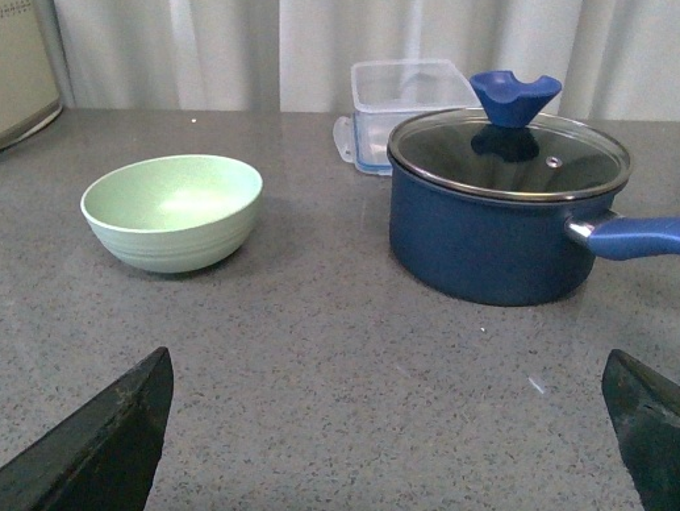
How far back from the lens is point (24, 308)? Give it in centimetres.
36.4 centimetres
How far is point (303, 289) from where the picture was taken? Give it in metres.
0.383 metres
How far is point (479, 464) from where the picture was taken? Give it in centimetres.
26.1 centimetres
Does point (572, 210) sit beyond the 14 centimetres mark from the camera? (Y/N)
Y
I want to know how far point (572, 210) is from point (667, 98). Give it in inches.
21.2 inches
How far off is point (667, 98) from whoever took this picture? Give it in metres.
0.720 metres
